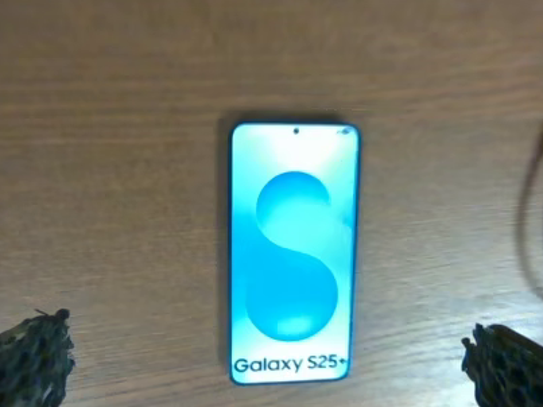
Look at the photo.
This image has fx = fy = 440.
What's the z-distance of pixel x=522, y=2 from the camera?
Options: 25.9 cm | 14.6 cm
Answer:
25.9 cm
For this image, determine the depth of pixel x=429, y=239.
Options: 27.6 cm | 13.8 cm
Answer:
27.6 cm
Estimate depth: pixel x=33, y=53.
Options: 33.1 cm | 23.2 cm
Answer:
23.2 cm
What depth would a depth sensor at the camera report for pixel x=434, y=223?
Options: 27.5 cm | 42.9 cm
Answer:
27.5 cm
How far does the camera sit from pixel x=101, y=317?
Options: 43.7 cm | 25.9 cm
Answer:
25.9 cm
